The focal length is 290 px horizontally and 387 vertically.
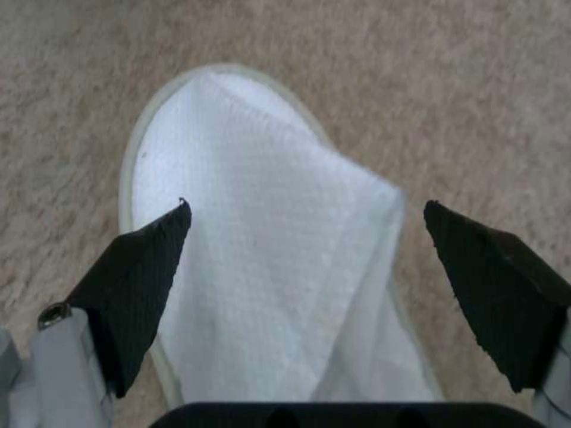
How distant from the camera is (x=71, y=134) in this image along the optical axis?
17.7 cm

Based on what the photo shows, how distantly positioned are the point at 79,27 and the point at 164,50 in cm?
6.3

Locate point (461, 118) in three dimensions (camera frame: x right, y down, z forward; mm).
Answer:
(112, -44, 186)

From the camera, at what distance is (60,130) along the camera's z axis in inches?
6.97

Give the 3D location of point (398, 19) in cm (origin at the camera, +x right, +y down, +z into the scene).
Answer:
(8.5, -10.9, 22.1)

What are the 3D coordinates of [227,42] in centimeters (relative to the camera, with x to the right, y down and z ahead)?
(-4.3, -9.0, 20.9)

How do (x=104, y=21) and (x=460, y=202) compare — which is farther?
(x=104, y=21)

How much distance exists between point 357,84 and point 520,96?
11.0 centimetres

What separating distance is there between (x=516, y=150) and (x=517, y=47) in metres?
0.07

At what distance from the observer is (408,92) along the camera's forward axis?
0.633 ft

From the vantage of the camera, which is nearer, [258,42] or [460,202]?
[460,202]

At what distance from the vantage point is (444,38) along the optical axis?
213 millimetres

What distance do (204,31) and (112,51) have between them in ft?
0.21

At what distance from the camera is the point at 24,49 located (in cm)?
19.7

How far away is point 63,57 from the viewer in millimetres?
197

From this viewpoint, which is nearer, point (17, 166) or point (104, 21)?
point (17, 166)

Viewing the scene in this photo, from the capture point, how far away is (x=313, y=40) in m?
0.21

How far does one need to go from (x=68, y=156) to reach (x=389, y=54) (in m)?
0.21

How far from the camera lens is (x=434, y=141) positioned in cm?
17.9

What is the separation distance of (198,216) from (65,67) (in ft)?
0.46

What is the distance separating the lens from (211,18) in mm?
218
